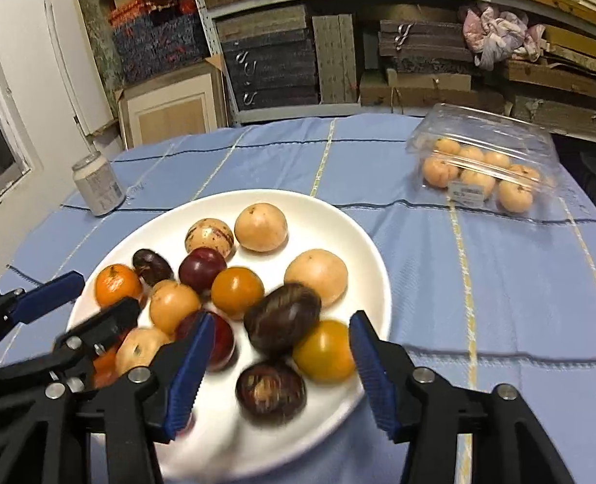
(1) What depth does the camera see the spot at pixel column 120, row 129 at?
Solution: Estimated at 135.8 cm.
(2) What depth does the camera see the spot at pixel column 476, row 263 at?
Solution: Estimated at 22.6 cm.
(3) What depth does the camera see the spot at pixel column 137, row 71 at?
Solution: Estimated at 123.9 cm.
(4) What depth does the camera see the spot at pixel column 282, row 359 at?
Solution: Estimated at 16.8 cm.
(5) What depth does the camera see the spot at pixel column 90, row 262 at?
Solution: Estimated at 31.3 cm.
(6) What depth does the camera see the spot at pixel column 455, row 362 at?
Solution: Estimated at 17.0 cm.
